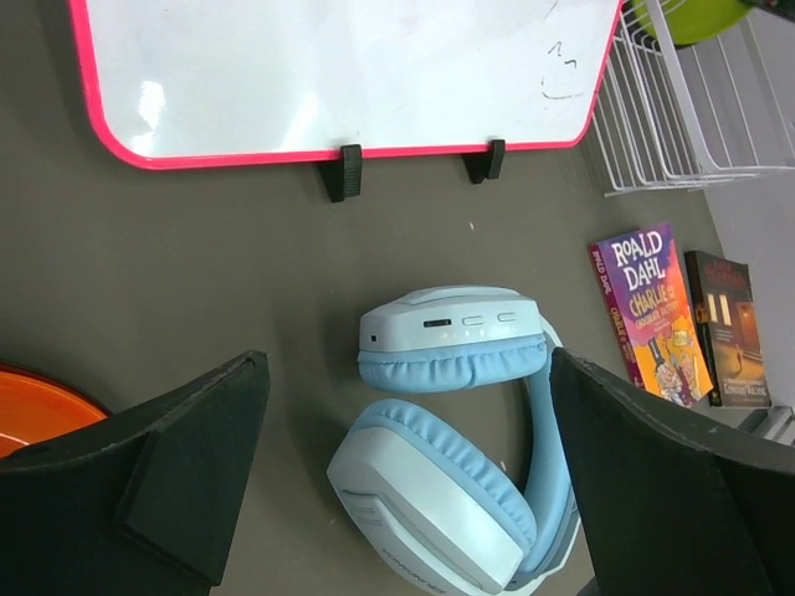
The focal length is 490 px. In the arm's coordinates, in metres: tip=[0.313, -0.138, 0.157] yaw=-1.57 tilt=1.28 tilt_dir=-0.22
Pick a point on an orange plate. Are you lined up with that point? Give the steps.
Orange plate: at (40, 410)
Spot straight below the gripper: (254, 405)
Offset right in the image: about -0.092 m
Offset up in the image: about -0.011 m
Image right, in the arm's axes = (cos(yaw), sin(yaw)) = (cos(-1.57), sin(-1.57)) = (0.001, -1.000)
Image up, in the arm's axes = (-sin(yaw), cos(yaw)) = (1.000, 0.001)
Move = offset right * image right + offset up * image up = -0.092 * (0.001, -1.000) + (-0.011) * (1.000, 0.001) = (-0.011, 0.092) m
Target = tip + move = (0.313, -0.138) + (-0.011, 0.092) = (0.302, -0.046) m
Length of the move = sqrt((-0.011)^2 + 0.092^2) = 0.093 m
Lined up (within 0.02 m)? 0.093 >= 0.02, so no
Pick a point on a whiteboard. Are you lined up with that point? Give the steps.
Whiteboard: at (196, 83)
Spot straight below the gripper: (254, 405)
Offset right in the image: about -0.063 m
Offset up in the image: about 0.137 m
Image right, in the arm's axes = (cos(yaw), sin(yaw)) = (cos(-1.57), sin(-1.57)) = (0.001, -1.000)
Image up, in the arm's axes = (-sin(yaw), cos(yaw)) = (1.000, 0.001)
Move = offset right * image right + offset up * image up = -0.063 * (0.001, -1.000) + 0.137 * (1.000, 0.001) = (0.137, 0.063) m
Target = tip + move = (0.313, -0.138) + (0.137, 0.063) = (0.450, -0.075) m
Length of the move = sqrt(0.137^2 + 0.063^2) = 0.151 m
Lined up (within 0.02 m)? 0.151 >= 0.02, so no
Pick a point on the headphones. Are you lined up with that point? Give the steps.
Headphones: at (440, 512)
Spot straight below the gripper: (254, 405)
Offset right in the image: about 0.059 m
Offset up in the image: about -0.049 m
Image right, in the arm's axes = (cos(yaw), sin(yaw)) = (cos(-1.57), sin(-1.57)) = (0.001, -1.000)
Image up, in the arm's axes = (-sin(yaw), cos(yaw)) = (1.000, 0.001)
Move = offset right * image right + offset up * image up = 0.059 * (0.001, -1.000) + (-0.049) * (1.000, 0.001) = (-0.049, -0.059) m
Target = tip + move = (0.313, -0.138) + (-0.049, -0.059) = (0.264, -0.197) m
Length of the move = sqrt((-0.049)^2 + (-0.059)^2) = 0.077 m
Lined up (within 0.02 m)? 0.077 >= 0.02, so no
